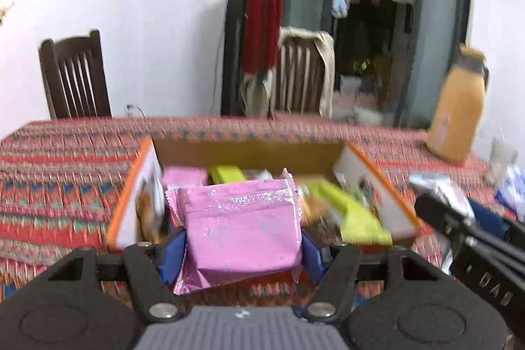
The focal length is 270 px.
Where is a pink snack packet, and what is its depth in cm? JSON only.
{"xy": [243, 228], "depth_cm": 13.4}
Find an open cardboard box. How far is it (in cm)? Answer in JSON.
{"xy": [247, 152], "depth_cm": 42.6}
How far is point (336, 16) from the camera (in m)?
2.13
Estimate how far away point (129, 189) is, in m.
0.28
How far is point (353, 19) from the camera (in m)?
3.05
